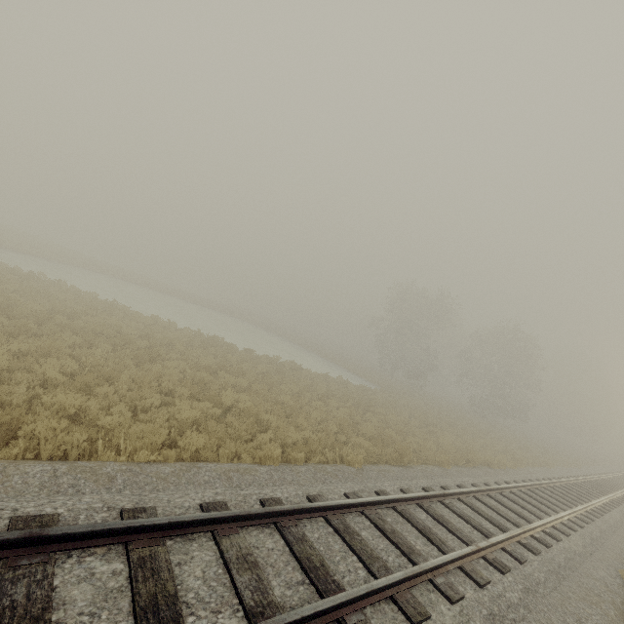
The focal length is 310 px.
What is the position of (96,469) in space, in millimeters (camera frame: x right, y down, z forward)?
(-3347, 2441, 4836)

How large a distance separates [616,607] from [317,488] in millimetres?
7151

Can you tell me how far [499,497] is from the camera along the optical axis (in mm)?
10492

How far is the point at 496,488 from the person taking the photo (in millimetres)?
10781

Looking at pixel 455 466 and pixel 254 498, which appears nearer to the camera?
pixel 254 498

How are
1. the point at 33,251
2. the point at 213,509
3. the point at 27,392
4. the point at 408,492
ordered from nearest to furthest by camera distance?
the point at 213,509
the point at 27,392
the point at 408,492
the point at 33,251

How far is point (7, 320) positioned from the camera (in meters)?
9.98

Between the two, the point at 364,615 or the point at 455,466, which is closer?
the point at 364,615

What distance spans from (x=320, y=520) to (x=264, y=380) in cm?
979

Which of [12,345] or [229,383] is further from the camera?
[229,383]

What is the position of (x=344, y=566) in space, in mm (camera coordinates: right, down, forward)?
(485, 3789, 4637)

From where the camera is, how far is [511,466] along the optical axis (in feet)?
55.5

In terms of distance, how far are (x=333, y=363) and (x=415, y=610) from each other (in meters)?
34.8

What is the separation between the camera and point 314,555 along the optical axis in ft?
14.9

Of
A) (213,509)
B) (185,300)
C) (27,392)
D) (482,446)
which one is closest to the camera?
(213,509)

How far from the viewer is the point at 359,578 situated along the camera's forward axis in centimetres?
452

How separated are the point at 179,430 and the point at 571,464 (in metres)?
34.2

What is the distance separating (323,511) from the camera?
5.63m

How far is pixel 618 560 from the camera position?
9.66 metres

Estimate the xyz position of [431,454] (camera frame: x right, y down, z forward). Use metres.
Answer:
(5.05, 6.04, 13.19)

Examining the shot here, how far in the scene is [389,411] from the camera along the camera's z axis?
704 inches

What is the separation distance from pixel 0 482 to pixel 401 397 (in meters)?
27.3
